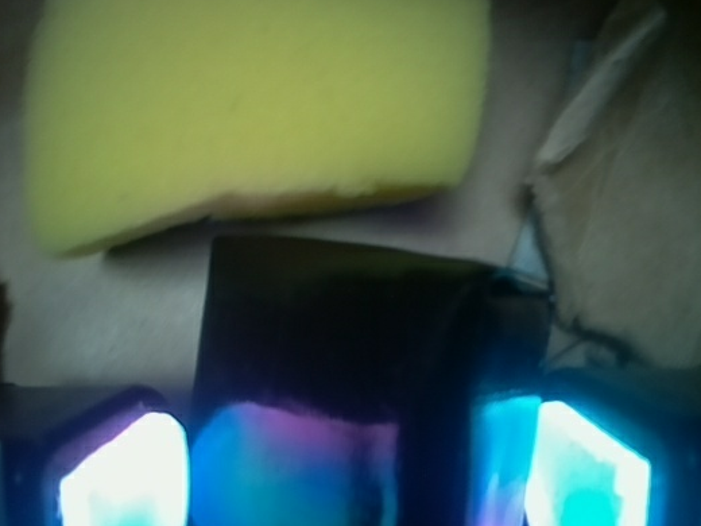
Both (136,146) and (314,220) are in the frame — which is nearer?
(136,146)

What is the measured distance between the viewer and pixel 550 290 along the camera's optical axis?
0.077 m

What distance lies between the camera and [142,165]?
4.8 centimetres

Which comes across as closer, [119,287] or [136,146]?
[136,146]

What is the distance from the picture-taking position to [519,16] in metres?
0.080

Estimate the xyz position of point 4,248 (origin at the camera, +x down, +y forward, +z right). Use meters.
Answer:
(-0.002, 0.073, -0.061)

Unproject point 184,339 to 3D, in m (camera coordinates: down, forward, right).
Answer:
(0.013, 0.075, -0.028)

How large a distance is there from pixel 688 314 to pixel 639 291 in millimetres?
11

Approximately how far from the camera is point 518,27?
0.263 feet

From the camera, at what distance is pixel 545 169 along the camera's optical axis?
68 millimetres

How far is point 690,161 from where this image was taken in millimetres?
79

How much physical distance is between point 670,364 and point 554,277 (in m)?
0.026

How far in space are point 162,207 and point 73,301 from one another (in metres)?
0.038

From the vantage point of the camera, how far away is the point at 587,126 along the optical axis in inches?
2.53

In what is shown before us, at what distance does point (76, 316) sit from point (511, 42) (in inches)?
3.62

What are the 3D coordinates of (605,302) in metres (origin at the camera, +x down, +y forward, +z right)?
(0.007, 0.077, 0.044)

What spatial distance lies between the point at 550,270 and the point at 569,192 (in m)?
0.014

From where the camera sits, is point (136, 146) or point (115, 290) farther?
point (115, 290)

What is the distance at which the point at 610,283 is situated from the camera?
77 mm

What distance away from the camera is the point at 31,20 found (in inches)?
2.65

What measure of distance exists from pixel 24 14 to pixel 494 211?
0.284 feet
